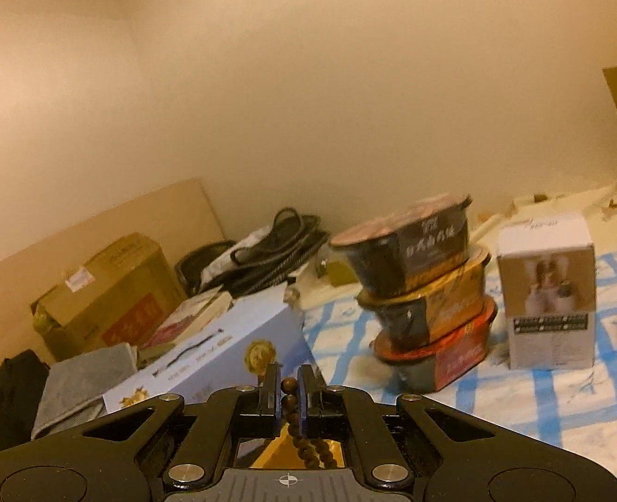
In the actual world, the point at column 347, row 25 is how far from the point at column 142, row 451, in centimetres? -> Somewhere around 128.5 centimetres.
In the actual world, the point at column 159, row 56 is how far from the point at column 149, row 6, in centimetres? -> Somewhere around 30.8 centimetres.
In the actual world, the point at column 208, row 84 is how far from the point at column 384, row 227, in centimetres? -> Somewhere around 122.0 centimetres.
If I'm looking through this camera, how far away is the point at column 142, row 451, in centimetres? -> I'd estimate 5.7 centimetres.
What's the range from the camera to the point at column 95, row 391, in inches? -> Maybe 17.2 inches.
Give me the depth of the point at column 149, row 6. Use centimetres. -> It's about 123.5 centimetres away.
